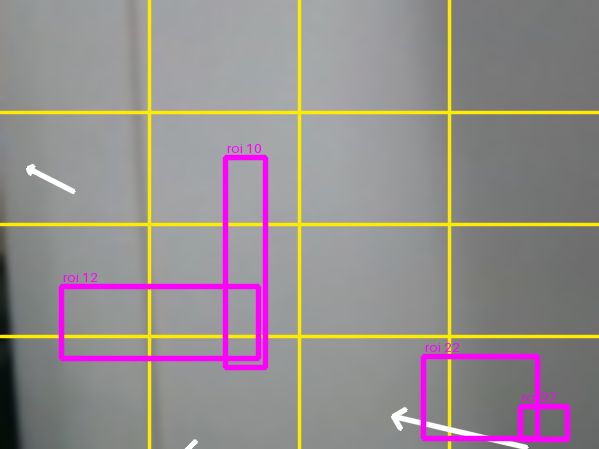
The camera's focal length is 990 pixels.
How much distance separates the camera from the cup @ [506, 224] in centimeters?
4.9 centimetres.

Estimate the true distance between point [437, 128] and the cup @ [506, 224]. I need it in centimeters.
0.6 centimetres.

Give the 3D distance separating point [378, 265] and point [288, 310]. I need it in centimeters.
0.5 centimetres.

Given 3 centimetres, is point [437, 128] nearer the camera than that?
No.

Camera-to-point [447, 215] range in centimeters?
4.9 centimetres.

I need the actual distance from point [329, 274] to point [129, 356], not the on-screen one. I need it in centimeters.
1.3 centimetres.

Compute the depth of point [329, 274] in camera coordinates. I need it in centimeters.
5.0 centimetres.

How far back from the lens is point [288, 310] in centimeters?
5.1 centimetres.

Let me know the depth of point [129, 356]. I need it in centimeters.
5.6 centimetres.

